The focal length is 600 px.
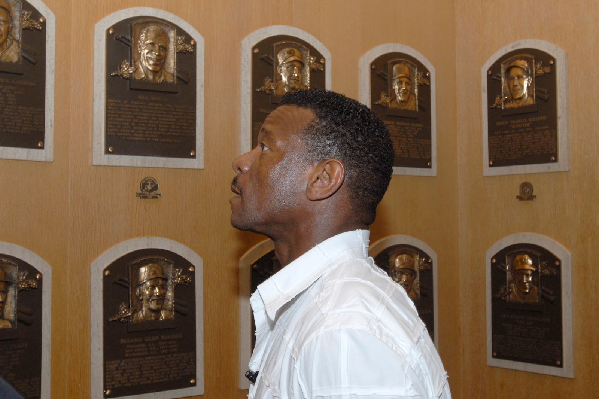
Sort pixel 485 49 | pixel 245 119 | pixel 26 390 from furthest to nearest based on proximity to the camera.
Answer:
1. pixel 485 49
2. pixel 245 119
3. pixel 26 390

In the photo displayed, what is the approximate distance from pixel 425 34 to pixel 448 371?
2.03 m

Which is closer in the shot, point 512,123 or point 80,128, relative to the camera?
point 80,128

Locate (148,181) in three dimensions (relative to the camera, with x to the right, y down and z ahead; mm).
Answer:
(-692, -83, 2748)

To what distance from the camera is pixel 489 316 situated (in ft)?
11.4

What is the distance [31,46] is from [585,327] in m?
2.98

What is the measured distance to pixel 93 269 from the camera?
102 inches

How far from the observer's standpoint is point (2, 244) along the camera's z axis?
7.91 ft

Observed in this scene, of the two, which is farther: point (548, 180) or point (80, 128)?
point (548, 180)

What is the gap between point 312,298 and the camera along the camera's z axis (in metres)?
1.31

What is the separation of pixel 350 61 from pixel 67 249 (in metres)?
1.80

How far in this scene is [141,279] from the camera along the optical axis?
8.89ft

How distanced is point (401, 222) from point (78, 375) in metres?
1.89

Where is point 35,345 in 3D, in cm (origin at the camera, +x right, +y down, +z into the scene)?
(-108, 60, 245)

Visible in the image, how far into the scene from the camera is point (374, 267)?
4.71ft

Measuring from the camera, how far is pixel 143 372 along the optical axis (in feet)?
8.79

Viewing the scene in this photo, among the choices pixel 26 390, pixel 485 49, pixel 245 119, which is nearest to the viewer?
pixel 26 390

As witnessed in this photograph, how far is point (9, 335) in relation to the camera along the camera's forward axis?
2.39 meters

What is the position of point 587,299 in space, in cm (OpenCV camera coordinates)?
(150, 52, 311)

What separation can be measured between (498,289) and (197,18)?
2220mm

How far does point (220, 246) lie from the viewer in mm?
2934

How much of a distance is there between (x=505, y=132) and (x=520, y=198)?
398 mm
